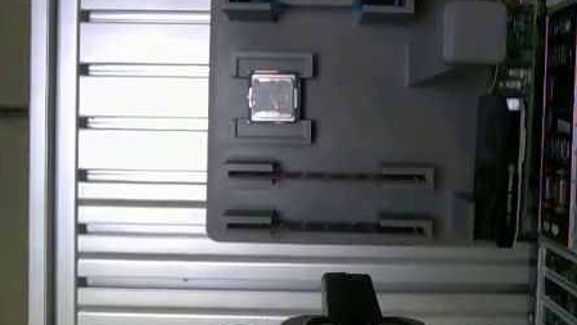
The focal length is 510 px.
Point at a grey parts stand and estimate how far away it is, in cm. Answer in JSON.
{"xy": [364, 159], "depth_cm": 36.6}
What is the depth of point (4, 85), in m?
1.190
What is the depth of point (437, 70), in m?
0.272
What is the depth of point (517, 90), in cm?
30.1
